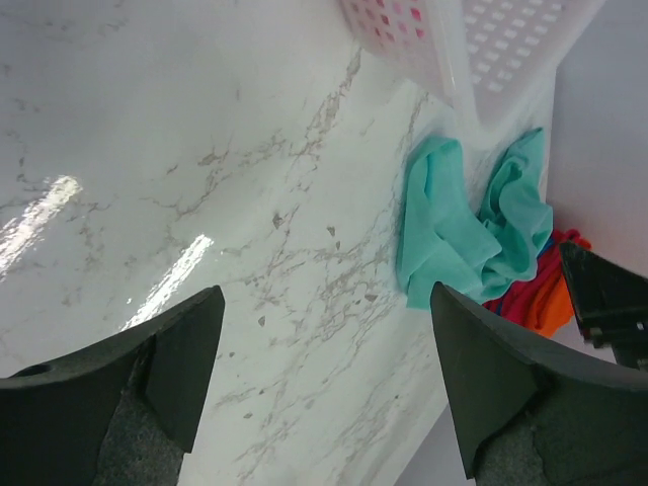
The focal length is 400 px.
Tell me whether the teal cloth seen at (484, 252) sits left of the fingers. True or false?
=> false
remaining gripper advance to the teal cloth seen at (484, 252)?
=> approximately 18.6cm
